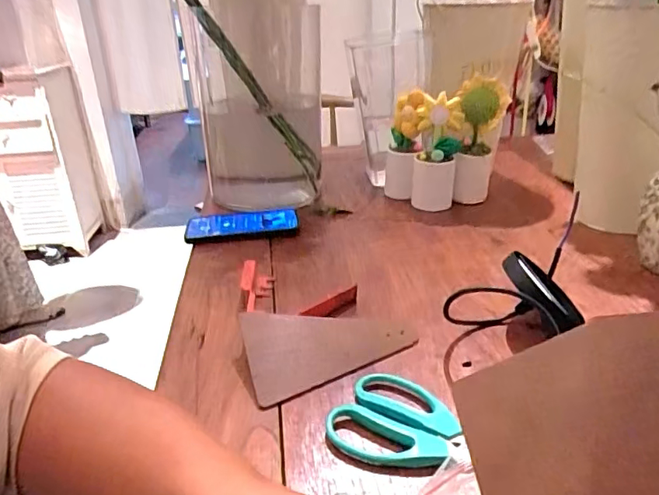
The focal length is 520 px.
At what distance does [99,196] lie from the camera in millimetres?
2658

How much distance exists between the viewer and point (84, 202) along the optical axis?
8.379 feet

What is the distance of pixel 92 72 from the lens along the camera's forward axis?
2.50 metres

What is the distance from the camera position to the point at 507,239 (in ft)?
2.33

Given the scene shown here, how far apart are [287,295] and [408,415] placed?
0.763ft

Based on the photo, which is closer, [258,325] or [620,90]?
[258,325]

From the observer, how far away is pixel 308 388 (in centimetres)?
44.4

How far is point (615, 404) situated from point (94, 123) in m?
2.79

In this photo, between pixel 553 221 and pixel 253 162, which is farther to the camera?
pixel 253 162

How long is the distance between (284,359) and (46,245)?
2438mm

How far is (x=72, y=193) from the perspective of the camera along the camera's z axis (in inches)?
98.43

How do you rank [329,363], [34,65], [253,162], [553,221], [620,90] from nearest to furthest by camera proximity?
[329,363] → [620,90] → [553,221] → [253,162] → [34,65]

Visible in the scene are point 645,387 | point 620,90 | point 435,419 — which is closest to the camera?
point 645,387

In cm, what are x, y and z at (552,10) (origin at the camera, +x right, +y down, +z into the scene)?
(61.0, -64.6, 142.0)

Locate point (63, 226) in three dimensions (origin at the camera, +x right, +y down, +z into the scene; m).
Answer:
(-1.289, -0.103, 2.518)

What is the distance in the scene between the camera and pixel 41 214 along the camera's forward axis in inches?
97.45

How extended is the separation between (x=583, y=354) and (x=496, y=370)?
0.186ft

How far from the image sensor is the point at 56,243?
99.66 inches

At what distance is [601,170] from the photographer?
75.6 centimetres

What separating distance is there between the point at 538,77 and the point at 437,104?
0.98m

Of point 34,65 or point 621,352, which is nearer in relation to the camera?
point 621,352

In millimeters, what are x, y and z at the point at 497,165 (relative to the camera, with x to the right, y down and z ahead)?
(317, -154, 979)

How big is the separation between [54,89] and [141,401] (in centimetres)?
251.2
